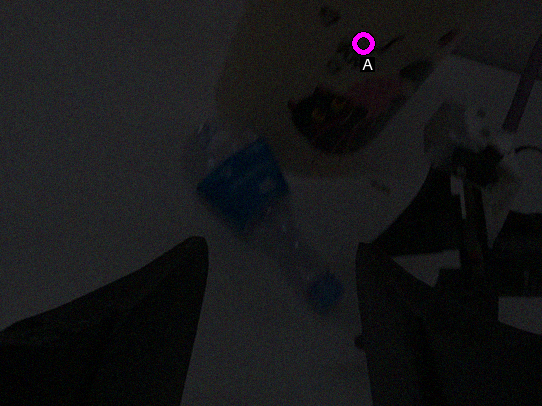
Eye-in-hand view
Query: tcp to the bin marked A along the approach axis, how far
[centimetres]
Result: 23.1 centimetres
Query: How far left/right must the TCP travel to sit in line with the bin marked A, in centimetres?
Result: Right by 5.7 centimetres
